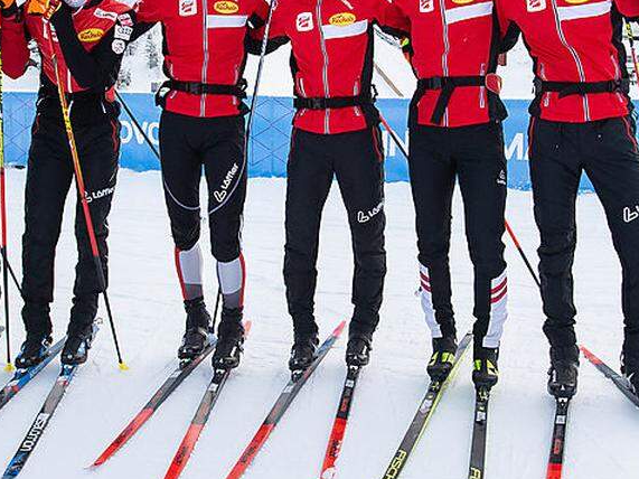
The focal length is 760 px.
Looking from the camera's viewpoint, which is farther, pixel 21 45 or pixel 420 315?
pixel 420 315

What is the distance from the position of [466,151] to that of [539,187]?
0.36 meters

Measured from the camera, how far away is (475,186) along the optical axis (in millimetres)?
3495

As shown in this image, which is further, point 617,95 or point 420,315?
point 420,315

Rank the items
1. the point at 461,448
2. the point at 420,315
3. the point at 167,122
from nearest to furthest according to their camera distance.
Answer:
1. the point at 461,448
2. the point at 167,122
3. the point at 420,315

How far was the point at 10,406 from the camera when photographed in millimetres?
3528

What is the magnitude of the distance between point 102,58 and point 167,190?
0.73 meters

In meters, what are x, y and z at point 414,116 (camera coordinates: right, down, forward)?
(0.45, -0.59, 3.62)

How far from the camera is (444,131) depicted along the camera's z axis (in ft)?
11.4

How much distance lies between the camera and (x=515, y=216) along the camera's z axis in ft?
26.7

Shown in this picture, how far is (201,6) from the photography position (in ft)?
12.0

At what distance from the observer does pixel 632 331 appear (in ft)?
11.4

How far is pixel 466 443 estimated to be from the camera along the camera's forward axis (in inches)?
125

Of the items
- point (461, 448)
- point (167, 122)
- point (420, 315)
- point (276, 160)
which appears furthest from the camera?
point (276, 160)

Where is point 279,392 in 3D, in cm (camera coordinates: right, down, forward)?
(-19, 72, 369)

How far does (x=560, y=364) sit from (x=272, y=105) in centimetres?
803

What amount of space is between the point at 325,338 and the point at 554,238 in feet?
5.05

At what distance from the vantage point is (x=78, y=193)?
3.88 metres

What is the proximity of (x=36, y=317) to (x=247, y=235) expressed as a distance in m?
3.55

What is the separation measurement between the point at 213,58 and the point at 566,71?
5.43ft

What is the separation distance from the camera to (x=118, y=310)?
4980 mm

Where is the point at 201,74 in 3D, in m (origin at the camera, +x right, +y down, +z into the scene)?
(-0.58, -0.81, 3.71)

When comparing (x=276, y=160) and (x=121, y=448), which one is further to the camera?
(x=276, y=160)
